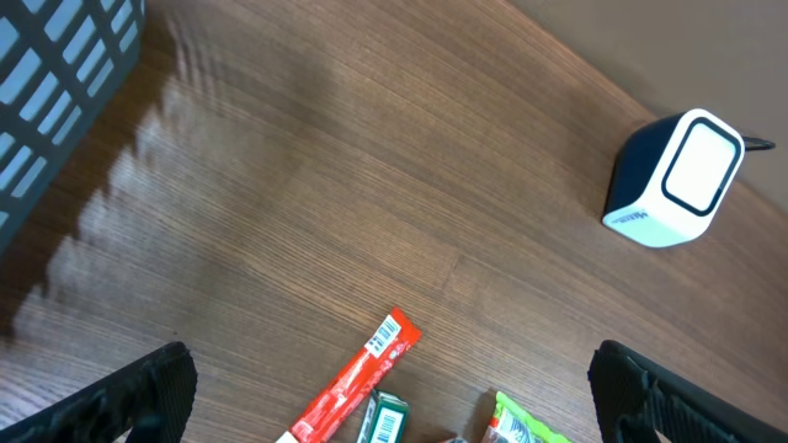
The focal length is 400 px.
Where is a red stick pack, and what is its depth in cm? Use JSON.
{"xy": [365, 374], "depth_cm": 31.9}
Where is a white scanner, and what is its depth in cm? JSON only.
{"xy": [677, 181], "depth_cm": 38.2}
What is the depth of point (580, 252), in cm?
41.8
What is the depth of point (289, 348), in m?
0.310
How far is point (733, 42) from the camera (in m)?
0.382
